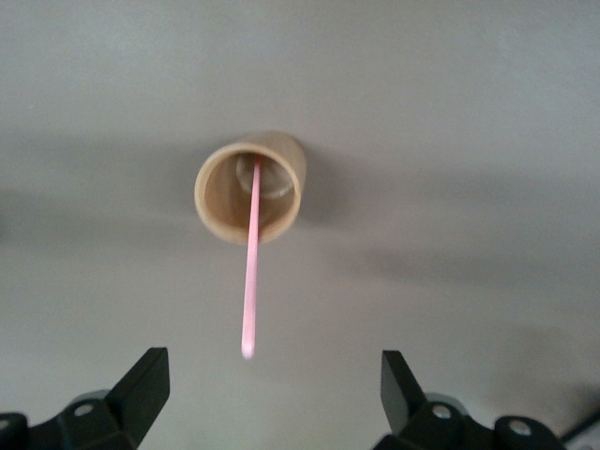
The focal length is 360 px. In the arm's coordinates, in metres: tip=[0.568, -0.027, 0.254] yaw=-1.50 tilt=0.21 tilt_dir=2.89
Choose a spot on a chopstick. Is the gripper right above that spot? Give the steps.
Chopstick: pixel (250, 272)
Spot straight below the gripper: (305, 207)
Offset right in the picture ≈ -0.032 m
Offset up in the picture ≈ -0.005 m
Picture right, in the arm's axes = (cos(yaw), sin(yaw)) = (cos(-1.50), sin(-1.50)) = (0.071, -0.997)
Picture up, in the arm's axes = (-sin(yaw), cos(yaw)) = (0.997, 0.071)
Move = offset right × picture right + offset up × picture up = -0.032 × (0.071, -0.997) + (-0.005) × (0.997, 0.071) = (-0.007, 0.032) m
New position = tip + move = (0.568, -0.027) + (-0.007, 0.032) = (0.561, 0.005) m
Length of the move = √((-0.007)² + 0.032²) = 0.033 m
Lined up (within 0.02 m)? 0.033 ≥ 0.02, so no
